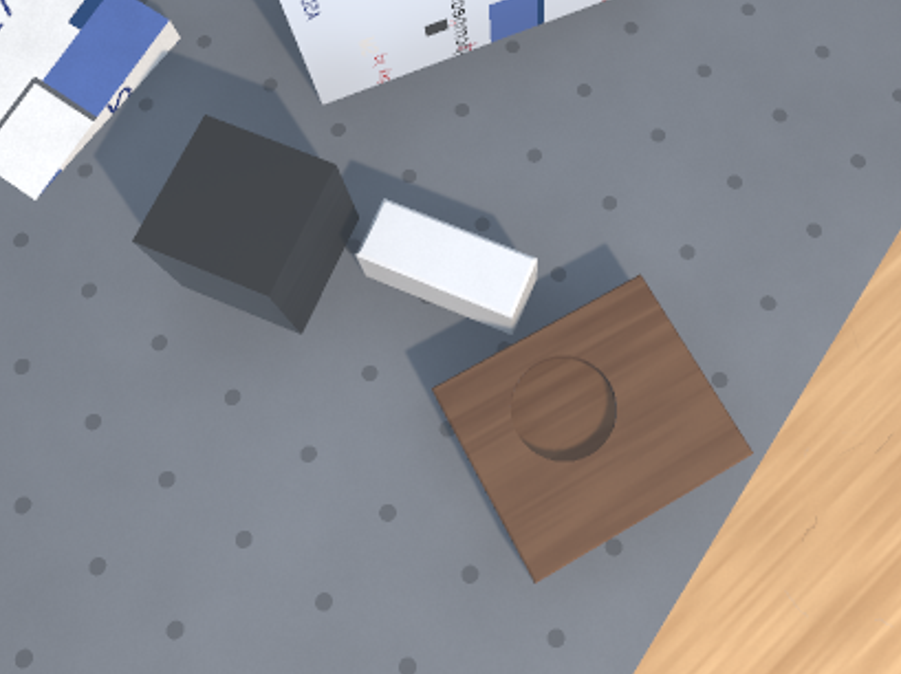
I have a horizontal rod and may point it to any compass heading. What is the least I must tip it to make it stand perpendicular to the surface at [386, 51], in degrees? 0
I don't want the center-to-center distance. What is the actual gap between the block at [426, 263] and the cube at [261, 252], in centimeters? 0.9
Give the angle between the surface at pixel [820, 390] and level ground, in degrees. 1
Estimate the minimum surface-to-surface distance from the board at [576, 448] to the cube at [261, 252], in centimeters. 4.0
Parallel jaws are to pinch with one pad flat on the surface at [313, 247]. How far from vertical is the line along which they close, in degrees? 90
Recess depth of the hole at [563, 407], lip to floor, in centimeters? 0.3
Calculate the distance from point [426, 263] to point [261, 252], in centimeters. 4.1
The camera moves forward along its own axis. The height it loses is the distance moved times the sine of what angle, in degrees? 75
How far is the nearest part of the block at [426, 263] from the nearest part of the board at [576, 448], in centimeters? 0.5
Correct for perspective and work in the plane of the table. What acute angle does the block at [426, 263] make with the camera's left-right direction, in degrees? 24
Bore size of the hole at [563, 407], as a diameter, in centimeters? 2.6
